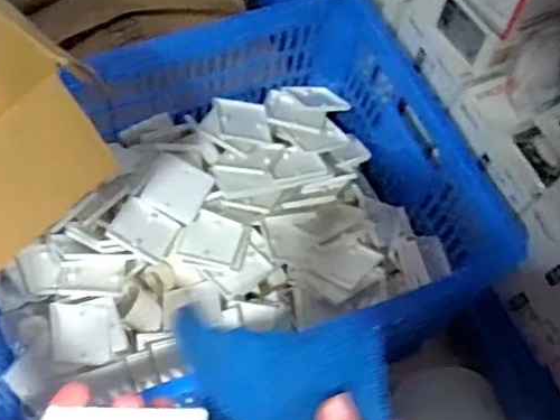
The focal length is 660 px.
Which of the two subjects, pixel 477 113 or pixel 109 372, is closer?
pixel 109 372

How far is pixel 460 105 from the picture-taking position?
96.2cm

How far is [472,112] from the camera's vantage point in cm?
94.7

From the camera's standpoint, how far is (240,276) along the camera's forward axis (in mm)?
943

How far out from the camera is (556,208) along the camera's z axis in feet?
2.828

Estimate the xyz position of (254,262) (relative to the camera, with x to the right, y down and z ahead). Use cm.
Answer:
(-3.7, 7.7, 95.7)

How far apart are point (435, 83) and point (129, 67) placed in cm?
45.4

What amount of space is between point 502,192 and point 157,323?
1.634 ft

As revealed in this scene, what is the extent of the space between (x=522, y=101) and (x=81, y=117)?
0.543 metres

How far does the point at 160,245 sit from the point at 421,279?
1.196 ft

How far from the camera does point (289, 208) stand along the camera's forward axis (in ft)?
3.216

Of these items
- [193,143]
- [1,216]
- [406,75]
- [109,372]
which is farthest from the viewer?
[193,143]

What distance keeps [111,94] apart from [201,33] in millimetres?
168

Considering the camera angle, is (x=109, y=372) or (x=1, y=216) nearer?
(x=1, y=216)

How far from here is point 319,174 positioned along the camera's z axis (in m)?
1.023

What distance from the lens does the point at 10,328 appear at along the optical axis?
35.74 inches

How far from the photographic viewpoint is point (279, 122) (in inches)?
41.36

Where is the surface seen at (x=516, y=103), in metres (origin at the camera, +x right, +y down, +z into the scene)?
(0.289, -0.128, 0.881)

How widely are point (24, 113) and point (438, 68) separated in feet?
1.945

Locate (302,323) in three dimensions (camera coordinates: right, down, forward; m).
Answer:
(0.031, 0.156, 0.914)

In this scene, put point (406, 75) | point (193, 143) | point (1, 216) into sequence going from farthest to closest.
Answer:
1. point (193, 143)
2. point (406, 75)
3. point (1, 216)

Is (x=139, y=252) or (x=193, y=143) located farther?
(x=193, y=143)

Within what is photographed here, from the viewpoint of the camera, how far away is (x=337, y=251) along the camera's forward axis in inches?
38.75
